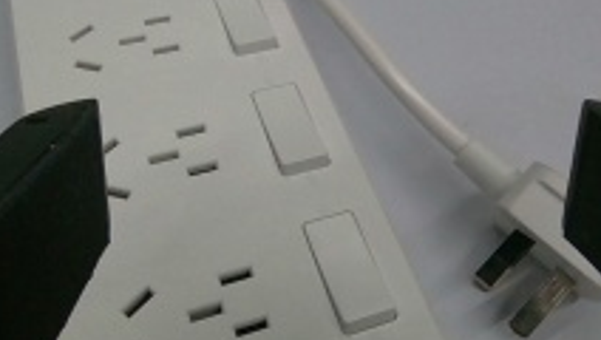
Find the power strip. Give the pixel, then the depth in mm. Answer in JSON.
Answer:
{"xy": [208, 202], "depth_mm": 158}

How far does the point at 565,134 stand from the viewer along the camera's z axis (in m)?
0.212

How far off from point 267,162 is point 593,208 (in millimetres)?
89

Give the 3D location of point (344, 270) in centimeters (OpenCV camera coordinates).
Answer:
(1.0, 2.4, 15.0)

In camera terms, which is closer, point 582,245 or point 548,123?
point 582,245

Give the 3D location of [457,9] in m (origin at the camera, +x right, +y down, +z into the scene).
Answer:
(0.061, -0.063, 0.238)

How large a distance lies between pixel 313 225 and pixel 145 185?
0.044 m

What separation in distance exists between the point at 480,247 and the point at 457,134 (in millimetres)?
35

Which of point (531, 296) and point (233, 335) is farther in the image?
point (531, 296)

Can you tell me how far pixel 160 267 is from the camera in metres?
0.148

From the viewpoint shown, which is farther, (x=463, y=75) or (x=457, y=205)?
(x=463, y=75)

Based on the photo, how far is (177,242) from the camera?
0.499 ft

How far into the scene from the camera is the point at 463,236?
0.187 m

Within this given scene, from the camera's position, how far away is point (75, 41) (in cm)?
18.3

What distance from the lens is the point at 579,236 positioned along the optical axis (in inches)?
3.92

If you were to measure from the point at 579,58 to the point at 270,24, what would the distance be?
12.1 cm

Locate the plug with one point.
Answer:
[557, 228]

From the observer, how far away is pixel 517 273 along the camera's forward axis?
18.0cm

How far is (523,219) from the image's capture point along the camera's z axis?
15.7 cm
